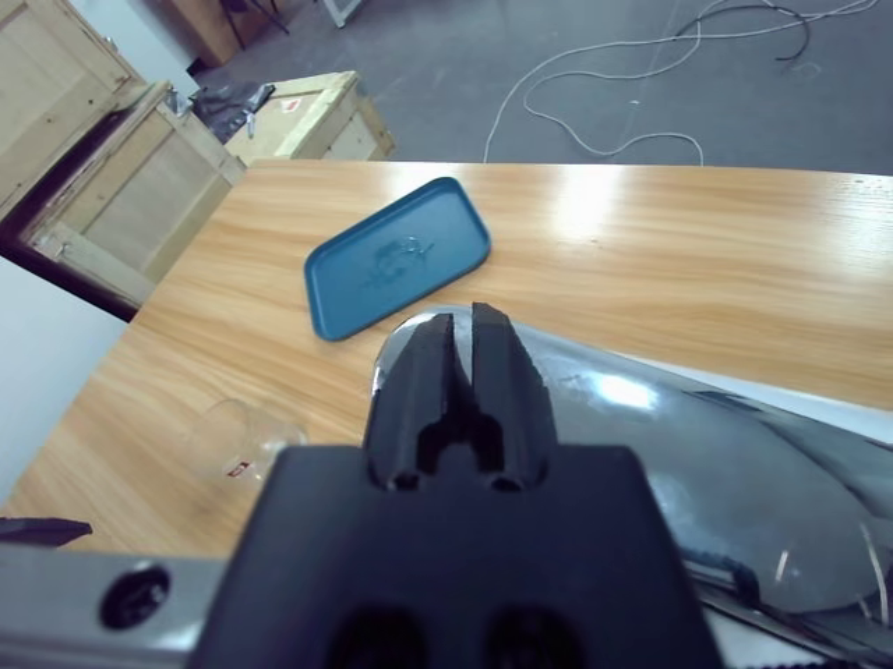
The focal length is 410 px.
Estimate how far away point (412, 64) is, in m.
2.378
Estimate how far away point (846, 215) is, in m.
0.345
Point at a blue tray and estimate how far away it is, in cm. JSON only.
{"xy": [401, 273], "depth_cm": 49.9}
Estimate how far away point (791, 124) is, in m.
1.293
